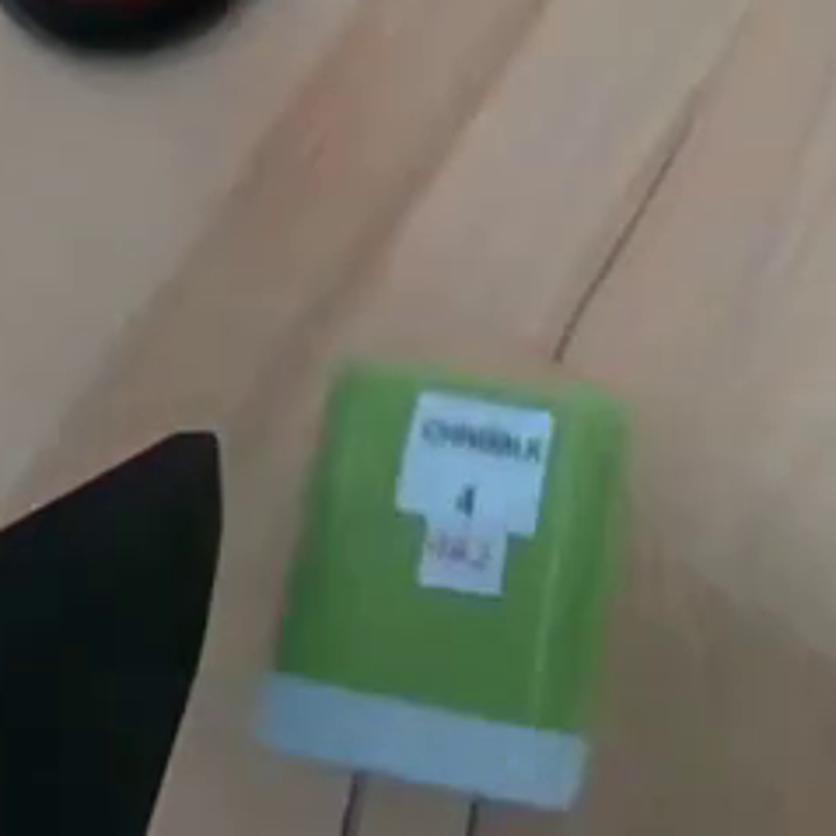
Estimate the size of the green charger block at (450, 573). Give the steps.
Actual size: about 3.9 cm
Endpoints: (416, 778), (483, 382)
Size in pixels = sqrt((483 - 416)^2 + (778 - 382)^2) = 402 px
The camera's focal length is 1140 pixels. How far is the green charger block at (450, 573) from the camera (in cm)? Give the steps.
Distance = focal length * actual size / size in pixels = 1140 * 3.9 / 402 = 11.1 cm
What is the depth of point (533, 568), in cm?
11.2
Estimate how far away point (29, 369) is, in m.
0.157
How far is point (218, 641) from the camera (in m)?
0.143
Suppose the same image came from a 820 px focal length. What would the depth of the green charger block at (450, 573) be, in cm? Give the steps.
Distance = focal length * actual size / size in pixels = 820 * 3.9 / 402 = 8.0 cm
